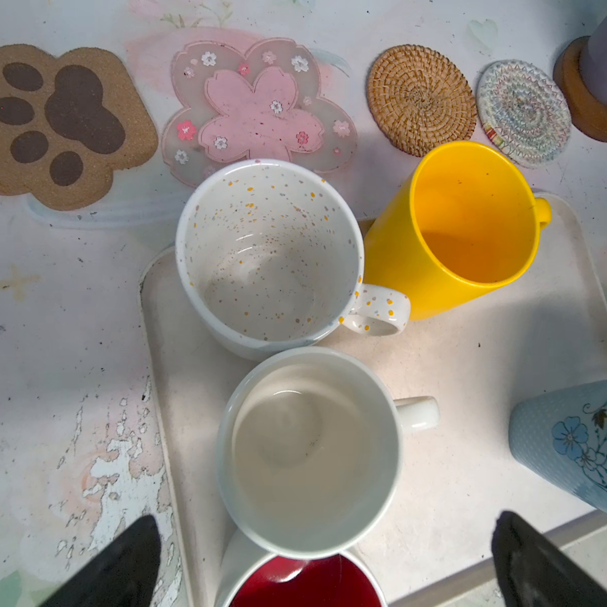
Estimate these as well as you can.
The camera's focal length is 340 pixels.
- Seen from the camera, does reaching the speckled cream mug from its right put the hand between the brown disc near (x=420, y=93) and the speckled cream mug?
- Yes
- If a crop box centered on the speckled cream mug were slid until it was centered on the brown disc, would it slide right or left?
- Right
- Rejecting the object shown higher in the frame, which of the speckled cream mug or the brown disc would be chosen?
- The speckled cream mug
